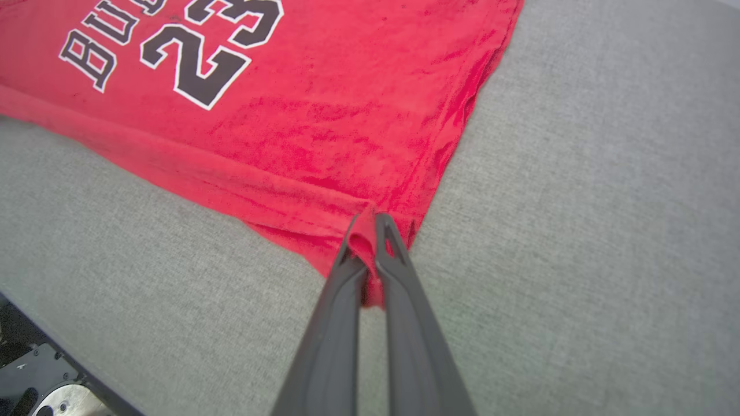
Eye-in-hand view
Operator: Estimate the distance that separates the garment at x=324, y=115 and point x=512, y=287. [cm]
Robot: 14.1 cm
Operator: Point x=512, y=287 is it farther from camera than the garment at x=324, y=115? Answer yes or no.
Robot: no
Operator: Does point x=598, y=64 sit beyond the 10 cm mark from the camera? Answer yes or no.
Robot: yes
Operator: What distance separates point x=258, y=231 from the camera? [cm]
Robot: 15.5 cm
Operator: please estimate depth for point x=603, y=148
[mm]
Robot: 165 mm
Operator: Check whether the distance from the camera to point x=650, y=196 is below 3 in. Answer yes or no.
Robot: no
